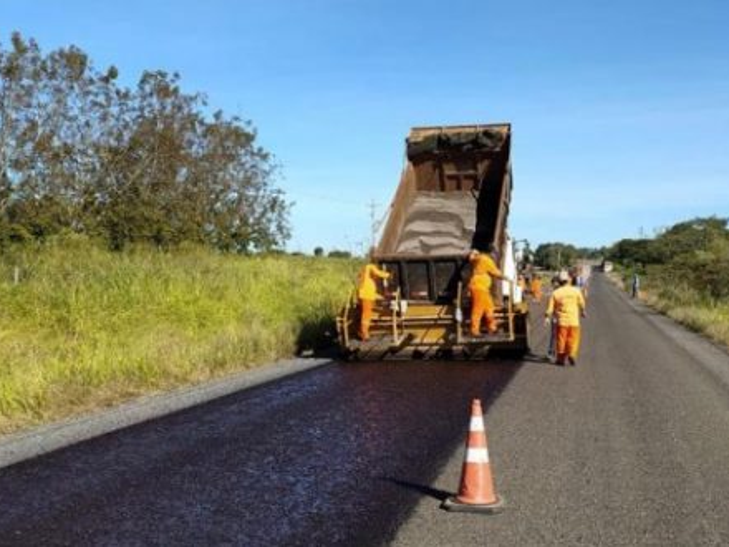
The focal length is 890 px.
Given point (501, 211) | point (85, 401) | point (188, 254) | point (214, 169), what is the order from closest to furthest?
1. point (85, 401)
2. point (501, 211)
3. point (188, 254)
4. point (214, 169)

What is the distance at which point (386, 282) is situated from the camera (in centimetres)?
1338

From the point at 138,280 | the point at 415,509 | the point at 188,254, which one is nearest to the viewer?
the point at 415,509

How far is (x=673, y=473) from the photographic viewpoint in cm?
576

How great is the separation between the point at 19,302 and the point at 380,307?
557 centimetres

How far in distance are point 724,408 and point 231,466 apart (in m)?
5.11

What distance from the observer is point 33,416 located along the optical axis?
837 cm

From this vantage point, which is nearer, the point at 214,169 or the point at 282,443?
the point at 282,443

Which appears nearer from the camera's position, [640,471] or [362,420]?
[640,471]

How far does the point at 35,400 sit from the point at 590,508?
5733 mm

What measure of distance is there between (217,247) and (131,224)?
19.4 feet

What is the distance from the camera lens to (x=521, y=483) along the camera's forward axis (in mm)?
5506

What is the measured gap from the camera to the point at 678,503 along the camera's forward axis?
5.03 metres

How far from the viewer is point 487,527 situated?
15.1 ft

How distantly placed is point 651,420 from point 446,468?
9.10 ft

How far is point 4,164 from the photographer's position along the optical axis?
2356 cm

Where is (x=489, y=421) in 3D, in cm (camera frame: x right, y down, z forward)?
(109, 129, 769)

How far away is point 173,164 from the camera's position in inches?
1143

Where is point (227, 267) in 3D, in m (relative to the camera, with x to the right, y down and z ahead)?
(-3.40, -0.15, 22.72)

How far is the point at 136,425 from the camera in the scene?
7789mm

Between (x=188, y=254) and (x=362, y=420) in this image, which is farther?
(x=188, y=254)

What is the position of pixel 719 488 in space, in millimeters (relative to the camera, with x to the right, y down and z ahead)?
(2192, 1325, 5357)

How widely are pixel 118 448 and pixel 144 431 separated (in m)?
0.67
